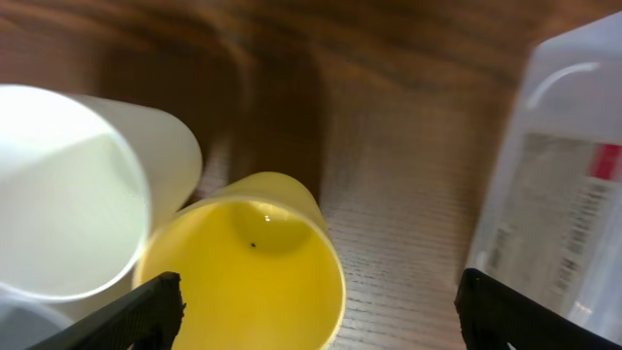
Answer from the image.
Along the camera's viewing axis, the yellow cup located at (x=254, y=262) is 7.3 in out.
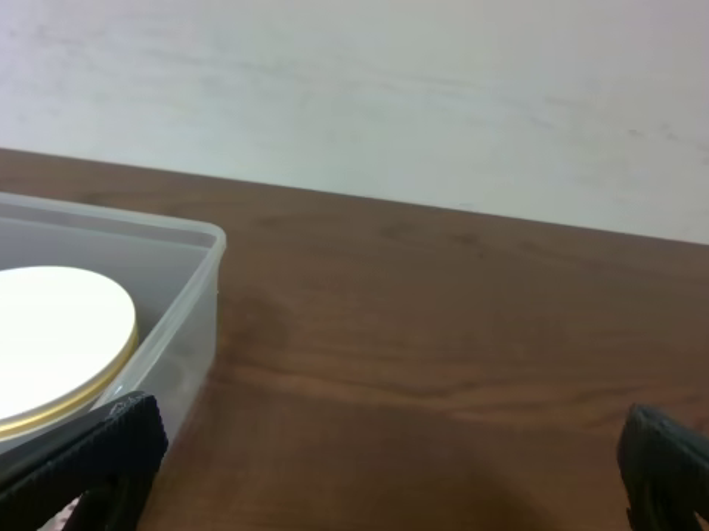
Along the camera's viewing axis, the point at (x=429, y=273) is 18.7 in out.
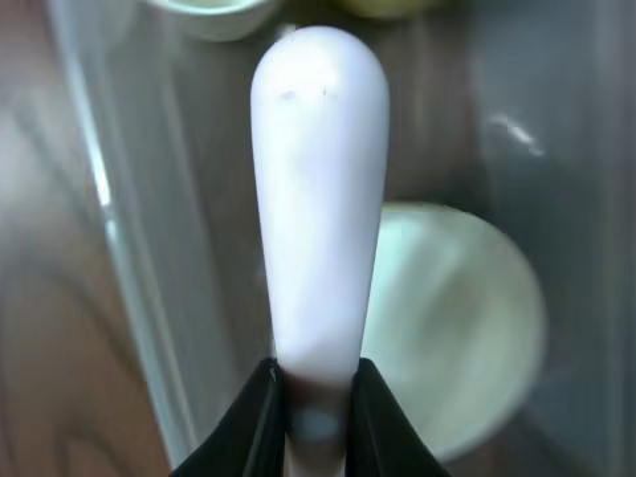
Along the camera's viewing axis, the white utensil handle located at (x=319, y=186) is 2.9 in out.
